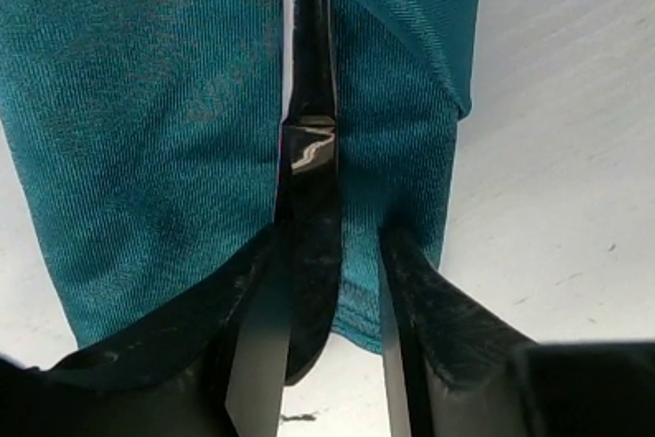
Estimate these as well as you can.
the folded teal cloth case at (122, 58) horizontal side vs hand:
Left.
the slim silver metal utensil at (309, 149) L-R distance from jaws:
Left 0.005 metres.
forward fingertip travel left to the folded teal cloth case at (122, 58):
0.014 metres.
